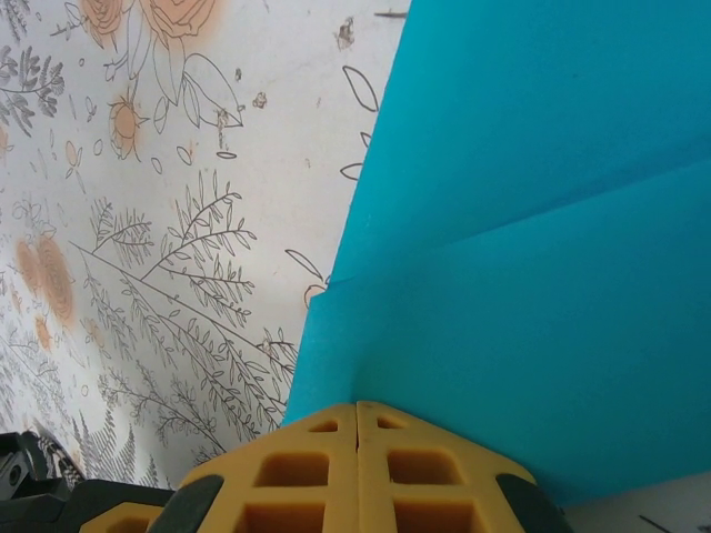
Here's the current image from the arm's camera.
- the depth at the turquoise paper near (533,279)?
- Approx. 6.3 cm
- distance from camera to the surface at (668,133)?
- Approx. 5.0 cm
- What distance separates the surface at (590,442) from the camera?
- Approx. 6.2 cm
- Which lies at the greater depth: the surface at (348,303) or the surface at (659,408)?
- The surface at (348,303)
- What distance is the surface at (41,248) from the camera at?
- Approx. 21.5 cm
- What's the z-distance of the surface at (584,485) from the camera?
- Approx. 6.3 cm
